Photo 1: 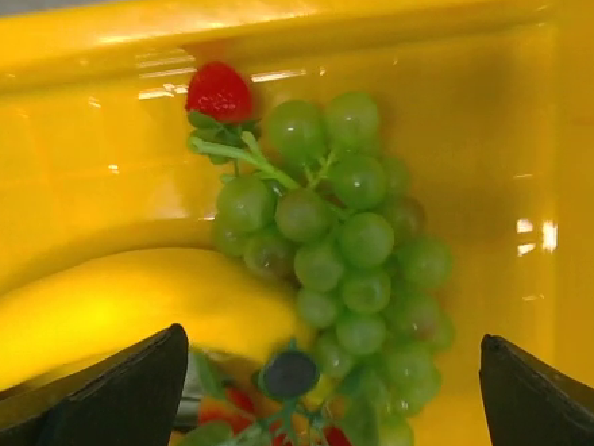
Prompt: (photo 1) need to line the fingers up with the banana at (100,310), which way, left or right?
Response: left

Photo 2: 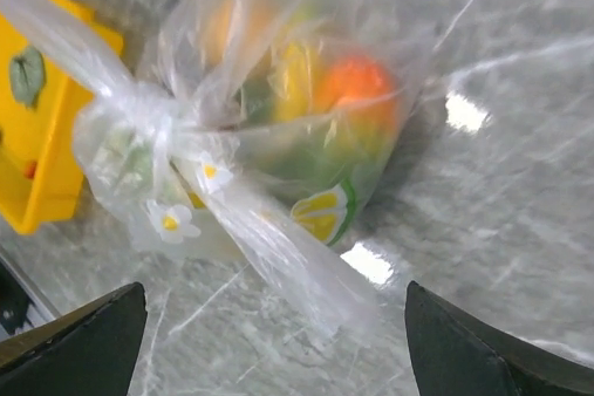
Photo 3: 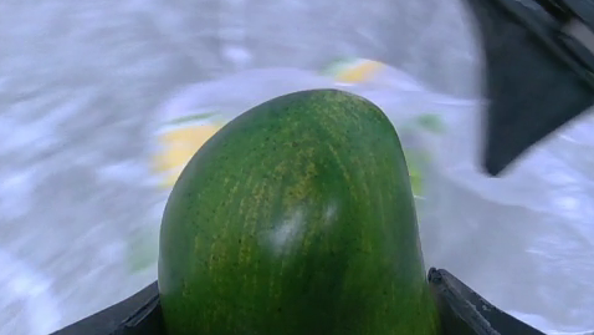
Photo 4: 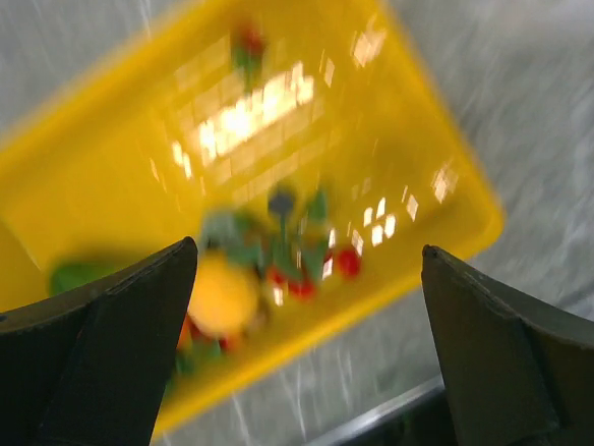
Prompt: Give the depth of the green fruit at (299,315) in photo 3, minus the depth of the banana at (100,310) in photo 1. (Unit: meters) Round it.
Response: -0.10 m

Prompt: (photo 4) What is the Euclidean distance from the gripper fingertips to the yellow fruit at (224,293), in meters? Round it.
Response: 0.17 m

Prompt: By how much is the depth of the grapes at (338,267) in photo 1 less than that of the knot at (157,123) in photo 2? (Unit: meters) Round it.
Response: 0.11 m

